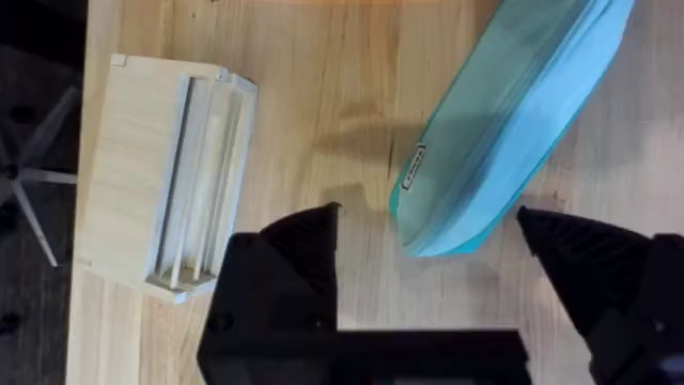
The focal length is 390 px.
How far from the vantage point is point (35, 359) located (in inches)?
58.83

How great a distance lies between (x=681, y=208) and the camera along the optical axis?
0.900ft

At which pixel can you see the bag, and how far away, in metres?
(502, 139), 0.207 metres

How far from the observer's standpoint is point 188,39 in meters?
0.37

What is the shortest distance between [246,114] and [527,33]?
22.5 centimetres

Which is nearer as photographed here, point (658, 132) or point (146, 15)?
point (658, 132)

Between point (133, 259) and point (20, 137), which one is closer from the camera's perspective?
point (133, 259)

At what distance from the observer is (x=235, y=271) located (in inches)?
4.93

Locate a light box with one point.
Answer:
(166, 175)

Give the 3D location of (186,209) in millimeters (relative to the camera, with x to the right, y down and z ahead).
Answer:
(-129, 11, 328)

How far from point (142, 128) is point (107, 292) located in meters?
0.18

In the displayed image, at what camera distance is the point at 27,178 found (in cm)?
124.5

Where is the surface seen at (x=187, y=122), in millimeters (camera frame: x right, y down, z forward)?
(-123, -60, 316)

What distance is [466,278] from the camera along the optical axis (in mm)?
309

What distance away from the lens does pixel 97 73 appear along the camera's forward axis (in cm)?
39.1

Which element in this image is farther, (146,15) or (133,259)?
(146,15)

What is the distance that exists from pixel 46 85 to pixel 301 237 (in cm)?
174.7

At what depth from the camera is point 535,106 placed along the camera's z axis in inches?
8.12

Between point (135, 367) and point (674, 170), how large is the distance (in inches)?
19.25
